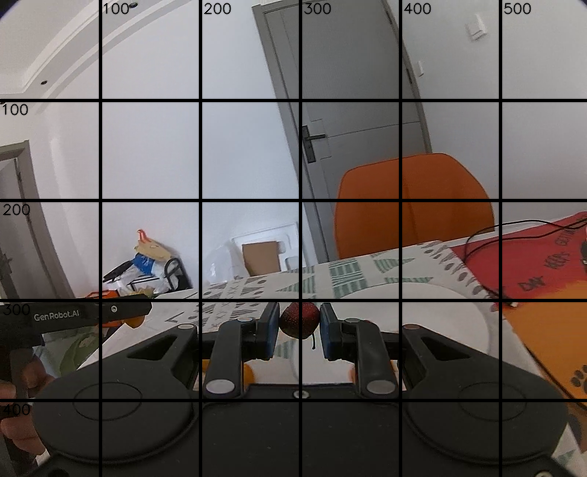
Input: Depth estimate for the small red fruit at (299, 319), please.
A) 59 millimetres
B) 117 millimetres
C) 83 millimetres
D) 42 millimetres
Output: B) 117 millimetres
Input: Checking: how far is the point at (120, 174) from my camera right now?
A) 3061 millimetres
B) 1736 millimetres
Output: B) 1736 millimetres
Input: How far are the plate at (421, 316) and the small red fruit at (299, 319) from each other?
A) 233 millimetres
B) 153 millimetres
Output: A) 233 millimetres
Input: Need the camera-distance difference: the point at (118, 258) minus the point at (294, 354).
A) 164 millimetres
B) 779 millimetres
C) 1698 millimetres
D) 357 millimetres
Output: C) 1698 millimetres
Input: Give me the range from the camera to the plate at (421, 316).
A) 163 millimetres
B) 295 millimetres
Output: B) 295 millimetres
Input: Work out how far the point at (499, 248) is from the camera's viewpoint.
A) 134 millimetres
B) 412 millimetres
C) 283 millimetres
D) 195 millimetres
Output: B) 412 millimetres
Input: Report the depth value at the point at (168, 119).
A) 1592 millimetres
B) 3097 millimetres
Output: A) 1592 millimetres
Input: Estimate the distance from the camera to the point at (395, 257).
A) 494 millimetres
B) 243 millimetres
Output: A) 494 millimetres
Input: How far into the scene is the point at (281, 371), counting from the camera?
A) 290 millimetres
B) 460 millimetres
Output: A) 290 millimetres
